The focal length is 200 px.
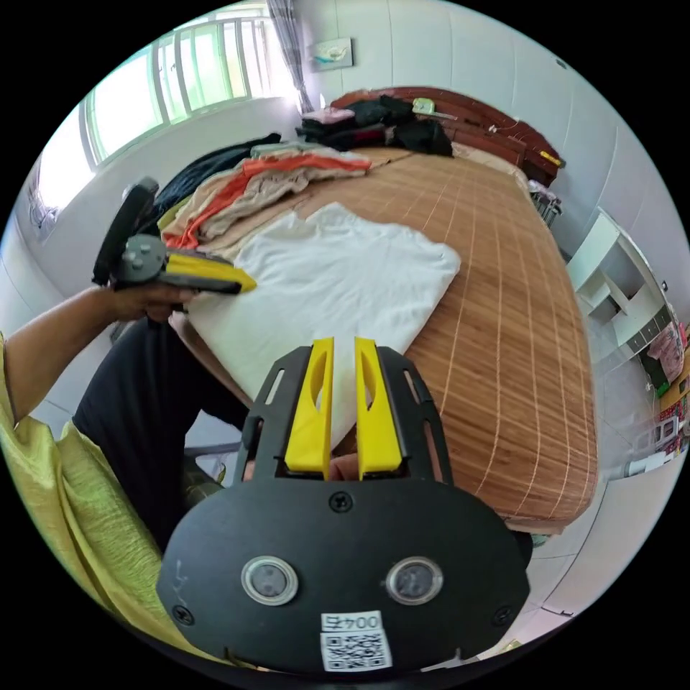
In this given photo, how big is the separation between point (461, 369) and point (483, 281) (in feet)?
0.777

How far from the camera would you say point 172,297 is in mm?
216

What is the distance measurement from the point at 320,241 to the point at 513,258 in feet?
1.623

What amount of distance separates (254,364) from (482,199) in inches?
39.35

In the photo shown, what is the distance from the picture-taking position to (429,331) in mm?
281

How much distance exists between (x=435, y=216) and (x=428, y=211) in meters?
0.033

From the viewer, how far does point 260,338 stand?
0.741ft

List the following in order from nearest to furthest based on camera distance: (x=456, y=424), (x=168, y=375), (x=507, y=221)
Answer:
1. (x=456, y=424)
2. (x=168, y=375)
3. (x=507, y=221)

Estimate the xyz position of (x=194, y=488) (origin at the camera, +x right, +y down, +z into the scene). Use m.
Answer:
(-0.270, 0.244, 0.239)

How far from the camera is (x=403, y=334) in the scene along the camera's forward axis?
9.76 inches

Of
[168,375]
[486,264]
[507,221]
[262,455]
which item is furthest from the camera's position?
[507,221]

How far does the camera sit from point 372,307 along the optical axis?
27.7 cm

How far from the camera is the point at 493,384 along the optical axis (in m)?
0.228

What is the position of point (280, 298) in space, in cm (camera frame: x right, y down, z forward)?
(-9.3, -7.3, 26.7)

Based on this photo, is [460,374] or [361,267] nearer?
[460,374]

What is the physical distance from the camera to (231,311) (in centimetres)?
24.2

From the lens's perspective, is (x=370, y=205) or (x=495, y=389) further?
(x=370, y=205)

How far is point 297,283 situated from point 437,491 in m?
0.303

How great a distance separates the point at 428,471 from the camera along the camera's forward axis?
5.6 centimetres

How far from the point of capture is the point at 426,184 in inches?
24.09

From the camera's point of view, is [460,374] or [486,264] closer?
[460,374]

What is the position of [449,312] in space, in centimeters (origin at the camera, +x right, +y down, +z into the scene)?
(17.2, -6.3, 30.6)

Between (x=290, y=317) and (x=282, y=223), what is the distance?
0.261 meters
